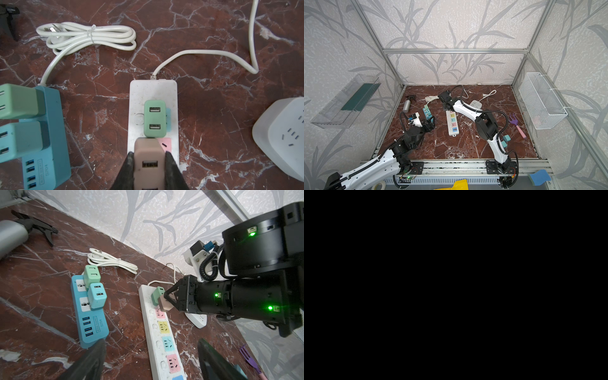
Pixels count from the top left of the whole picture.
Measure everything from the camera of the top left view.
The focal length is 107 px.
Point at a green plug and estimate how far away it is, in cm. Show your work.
Pixel: (154, 118)
Endpoints: (144, 118), (166, 118)
Apparent size = 166 - 144 = 22 px
True size ≈ 2.6 cm
Depth = focal length * true size / apparent size = 107 * 2.6 / 22 = 12.6 cm
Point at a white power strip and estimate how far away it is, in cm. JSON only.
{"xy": [153, 89], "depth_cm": 17.5}
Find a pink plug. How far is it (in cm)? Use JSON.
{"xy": [149, 158], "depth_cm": 8.1}
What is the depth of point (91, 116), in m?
0.205
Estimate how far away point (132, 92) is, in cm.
17.7
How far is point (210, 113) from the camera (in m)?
0.196
